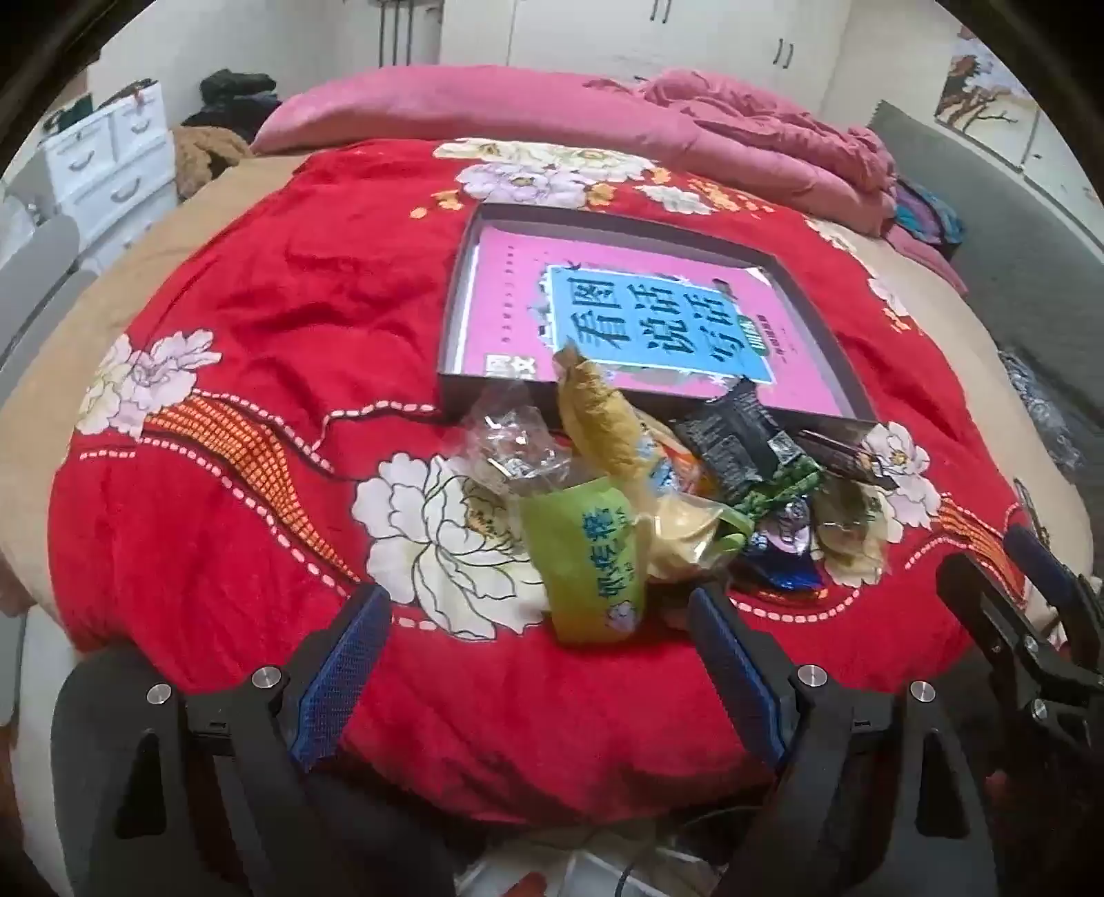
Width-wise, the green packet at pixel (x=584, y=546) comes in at 0.039 meters.
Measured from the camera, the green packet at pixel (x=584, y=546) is 0.152 meters away.
